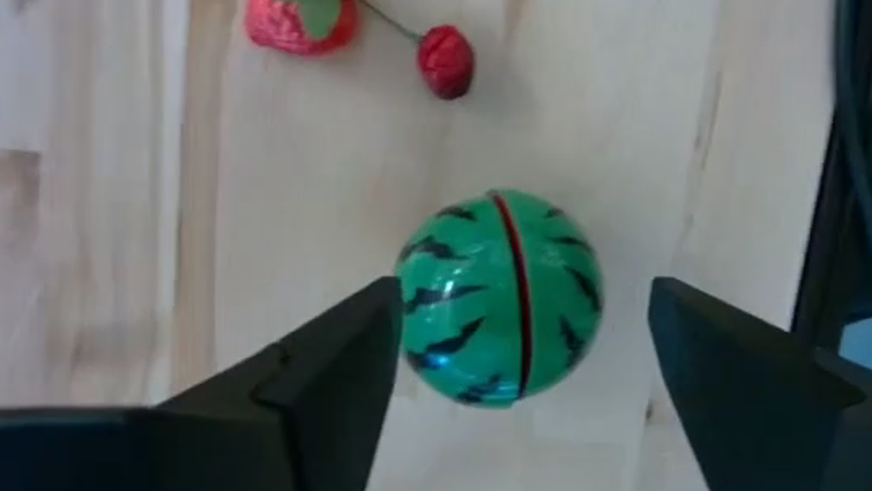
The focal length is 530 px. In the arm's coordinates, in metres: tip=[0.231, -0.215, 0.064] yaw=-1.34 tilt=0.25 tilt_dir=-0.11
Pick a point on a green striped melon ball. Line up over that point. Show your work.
Green striped melon ball: at (497, 298)
Spot straight below the gripper: (524, 281)
Offset right in the image ≈ -0.007 m
Offset up in the image ≈ -0.003 m
Image right, in the arm's axes = (cos(yaw), sin(yaw)) = (cos(-1.34), sin(-1.34)) = (0.229, -0.973)
Image up, in the arm's axes = (-sin(yaw), cos(yaw)) = (0.973, 0.229)
Move = offset right * image right + offset up * image up = -0.007 * (0.229, -0.973) + (-0.003) * (0.973, 0.229) = (-0.005, 0.006) m
Target = tip + move = (0.231, -0.215) + (-0.005, 0.006) = (0.226, -0.209) m
Length of the move = sqrt((-0.005)^2 + 0.006^2) = 0.008 m
Lined up already (within 0.02 m)? 0.008 < 0.02, so yes
